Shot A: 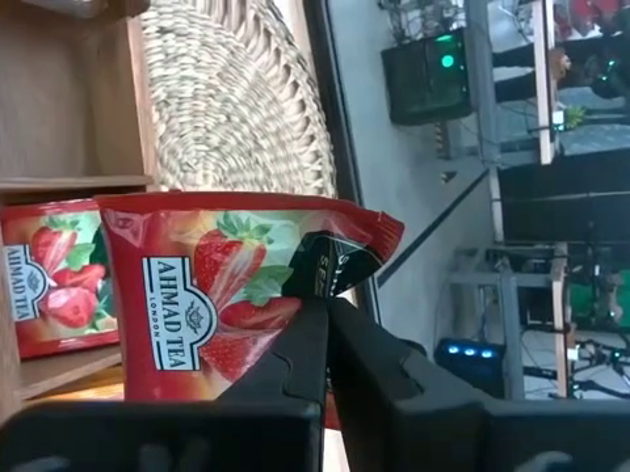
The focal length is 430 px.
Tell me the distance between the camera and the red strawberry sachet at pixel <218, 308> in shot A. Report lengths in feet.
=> 0.3 feet or so.
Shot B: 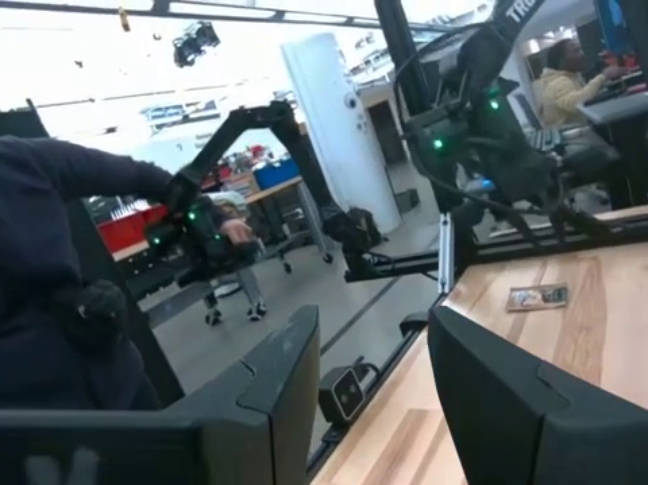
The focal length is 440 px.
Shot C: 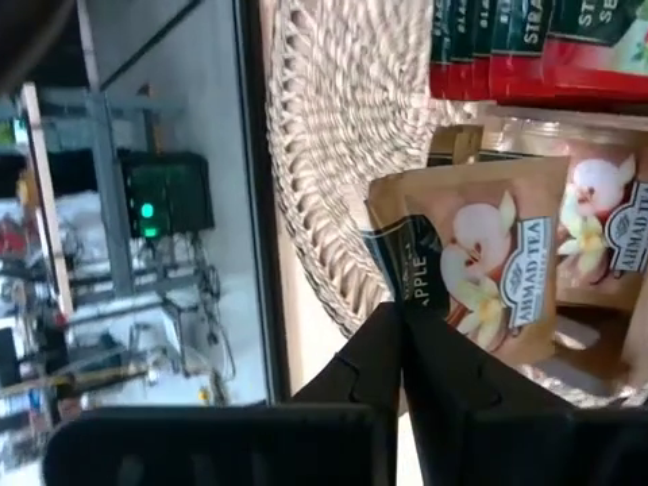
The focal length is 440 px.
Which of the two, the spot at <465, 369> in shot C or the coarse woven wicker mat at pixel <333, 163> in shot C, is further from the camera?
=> The farther one is the coarse woven wicker mat at pixel <333, 163> in shot C.
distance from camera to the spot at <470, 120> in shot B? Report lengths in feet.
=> Around 1.7 feet.
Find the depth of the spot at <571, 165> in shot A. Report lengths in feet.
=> The depth is 12.5 feet.
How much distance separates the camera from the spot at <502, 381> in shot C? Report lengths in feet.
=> The camera is 0.2 feet from the spot at <502, 381> in shot C.
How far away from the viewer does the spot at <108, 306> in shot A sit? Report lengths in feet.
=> It's roughly 0.6 feet from the lens.
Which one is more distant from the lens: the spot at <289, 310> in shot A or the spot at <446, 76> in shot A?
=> The spot at <446, 76> in shot A.
